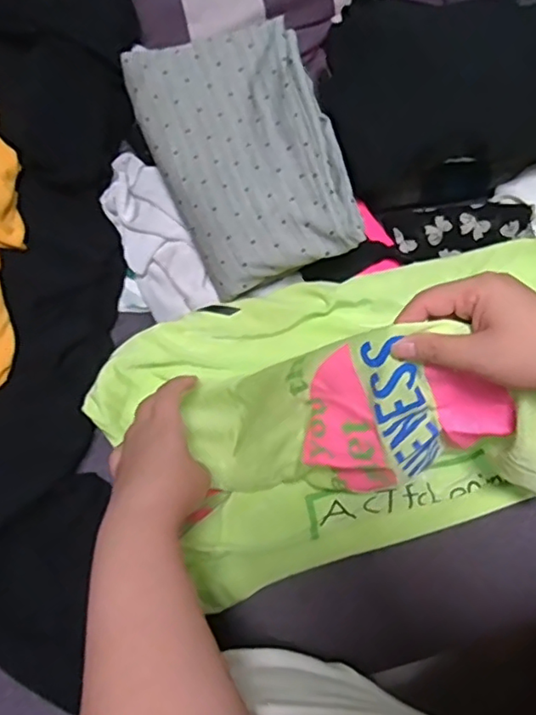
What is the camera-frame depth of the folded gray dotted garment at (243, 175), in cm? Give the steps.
Edge pixels: (200, 39), (296, 271)
Physical size across the view ~ 25.7 cm
Size in the image = sqrt((296 - 200)**2 + (271 - 39)**2) = 251 px
Focal length ~ 580 px
Distance = focal length * physical size / size in the image = 580 * 25.7 / 251 = 59.4 cm
